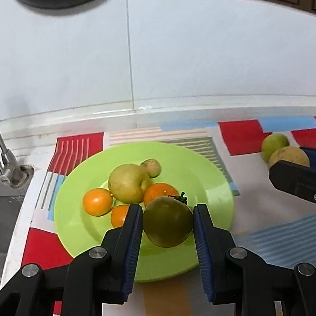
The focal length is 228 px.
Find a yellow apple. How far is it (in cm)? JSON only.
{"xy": [128, 182], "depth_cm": 25.5}
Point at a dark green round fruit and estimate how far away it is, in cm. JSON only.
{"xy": [167, 221], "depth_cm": 11.3}
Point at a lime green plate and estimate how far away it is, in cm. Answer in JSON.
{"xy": [211, 190], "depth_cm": 28.4}
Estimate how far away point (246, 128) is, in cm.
40.4
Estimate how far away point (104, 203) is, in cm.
25.0
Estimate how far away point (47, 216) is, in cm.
24.1
